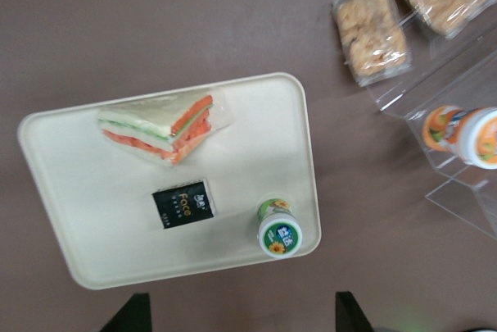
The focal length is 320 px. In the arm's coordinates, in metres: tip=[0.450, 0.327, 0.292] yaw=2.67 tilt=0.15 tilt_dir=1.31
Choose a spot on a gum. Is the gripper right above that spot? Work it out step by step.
Gum: pixel (279, 229)
Where the gripper would land: (252, 165)
Offset right in the image ≈ 0.032 m
Offset up in the image ≈ -0.063 m
Image right, in the arm's axes = (cos(yaw), sin(yaw)) = (cos(2.67), sin(2.67)) = (-0.891, 0.454)
Image up, in the arm's axes = (-sin(yaw), cos(yaw)) = (-0.454, -0.891)
Move = offset right × image right + offset up × image up = 0.032 × (-0.891, 0.454) + (-0.063) × (-0.454, -0.891) = (0.000, 0.071) m
New position = tip + move = (0.450, 0.327) + (0.000, 0.071) = (0.450, 0.398) m
Distance to move = √(0.000² + 0.071²) = 0.071 m
Lined up (within 0.02 m)? 0.071 ≥ 0.02, so no
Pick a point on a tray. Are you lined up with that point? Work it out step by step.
Tray: pixel (90, 178)
Where the gripper would land: (252, 165)
Offset right in the image ≈ -0.227 m
Offset up in the image ≈ -0.010 m
Image right, in the arm's axes = (cos(yaw), sin(yaw)) = (cos(2.67), sin(2.67)) = (-0.891, 0.454)
Image up, in the arm's axes = (-sin(yaw), cos(yaw)) = (-0.454, -0.891)
Move = offset right × image right + offset up × image up = -0.227 × (-0.891, 0.454) + (-0.010) × (-0.454, -0.891) = (0.207, -0.094) m
New position = tip + move = (0.450, 0.327) + (0.207, -0.094) = (0.657, 0.233) m
Distance to move = √(0.207² + (-0.094)²) = 0.227 m
Lined up (within 0.02 m)? 0.227 ≥ 0.02, so no
